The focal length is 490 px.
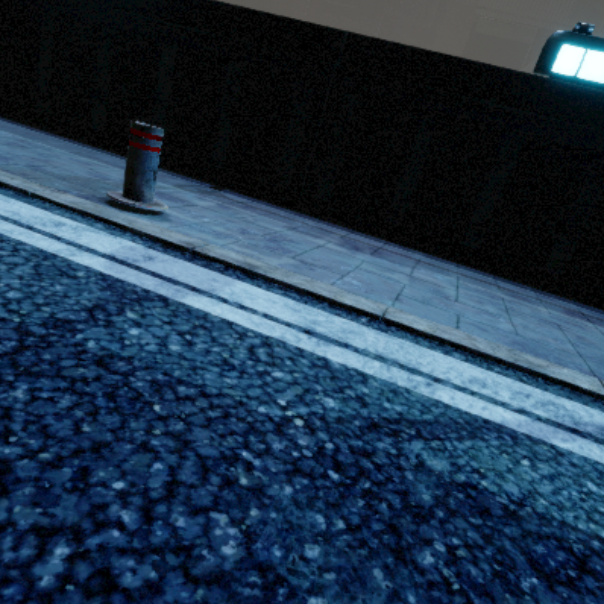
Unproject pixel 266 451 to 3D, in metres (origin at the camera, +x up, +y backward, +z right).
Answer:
(-0.42, -1.30, -0.10)

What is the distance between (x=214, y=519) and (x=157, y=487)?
0.51 feet

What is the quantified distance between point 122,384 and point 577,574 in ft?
4.34

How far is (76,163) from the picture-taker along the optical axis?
5.13 meters

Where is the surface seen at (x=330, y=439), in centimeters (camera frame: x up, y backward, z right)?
(-42, -144, 8)

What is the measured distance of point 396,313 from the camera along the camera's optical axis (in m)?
2.93

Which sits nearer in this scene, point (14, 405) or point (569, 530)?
point (14, 405)

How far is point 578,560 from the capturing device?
4.00 feet

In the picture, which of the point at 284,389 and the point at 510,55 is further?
the point at 510,55

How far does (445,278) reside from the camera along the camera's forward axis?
4.64 m

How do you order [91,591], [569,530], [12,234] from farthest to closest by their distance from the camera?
[12,234]
[569,530]
[91,591]

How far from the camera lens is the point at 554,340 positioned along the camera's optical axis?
11.4 ft

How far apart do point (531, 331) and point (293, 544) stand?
10.0 feet

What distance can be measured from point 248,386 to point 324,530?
2.11 ft

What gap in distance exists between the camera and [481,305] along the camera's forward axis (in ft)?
12.9

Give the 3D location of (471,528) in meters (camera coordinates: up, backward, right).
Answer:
(-0.59, -1.22, 0.44)

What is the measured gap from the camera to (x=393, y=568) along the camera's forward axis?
3.34 feet

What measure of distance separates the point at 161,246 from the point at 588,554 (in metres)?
2.66

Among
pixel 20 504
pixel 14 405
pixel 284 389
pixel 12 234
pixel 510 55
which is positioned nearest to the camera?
pixel 20 504

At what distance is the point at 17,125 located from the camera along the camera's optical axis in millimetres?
6822

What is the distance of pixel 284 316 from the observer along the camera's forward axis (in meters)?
2.40

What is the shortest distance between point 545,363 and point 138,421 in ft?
7.78

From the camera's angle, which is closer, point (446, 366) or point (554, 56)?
point (446, 366)
